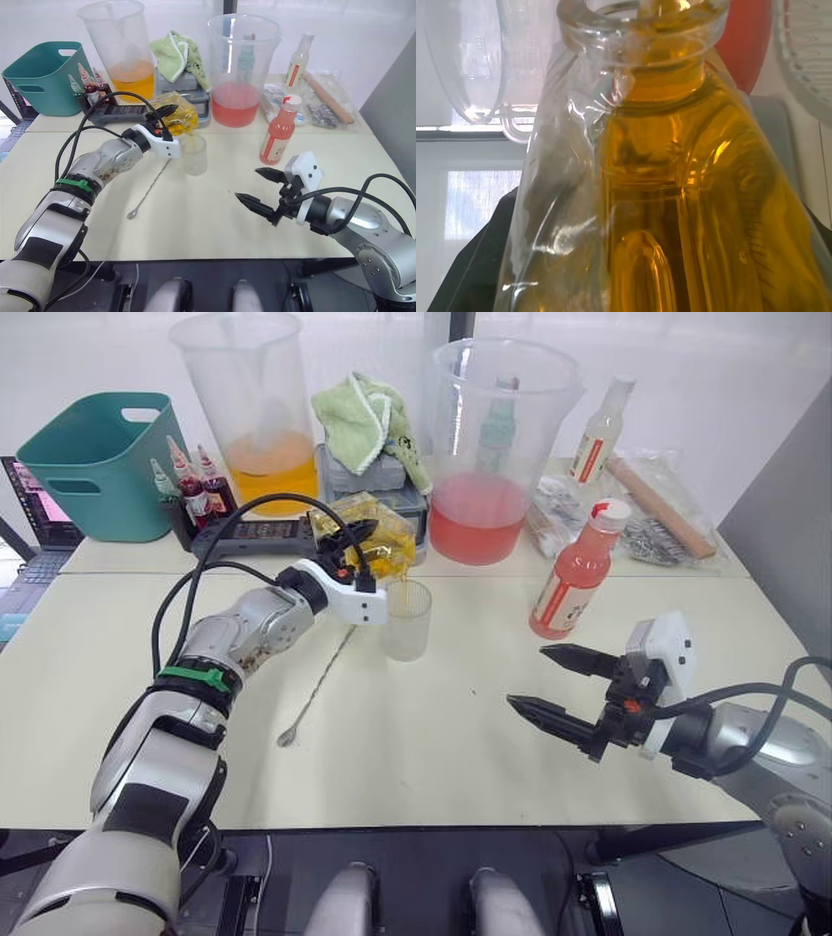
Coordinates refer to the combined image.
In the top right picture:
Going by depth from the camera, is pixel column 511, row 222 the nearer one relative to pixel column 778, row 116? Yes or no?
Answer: yes
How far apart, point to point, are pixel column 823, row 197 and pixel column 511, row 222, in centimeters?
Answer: 18.9
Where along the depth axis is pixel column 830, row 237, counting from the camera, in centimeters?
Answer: 6.9
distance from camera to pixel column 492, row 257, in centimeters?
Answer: 6.3
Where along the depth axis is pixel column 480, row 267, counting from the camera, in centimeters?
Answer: 6.1
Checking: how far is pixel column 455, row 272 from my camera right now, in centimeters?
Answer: 6.0
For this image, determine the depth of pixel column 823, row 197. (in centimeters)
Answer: 18.9
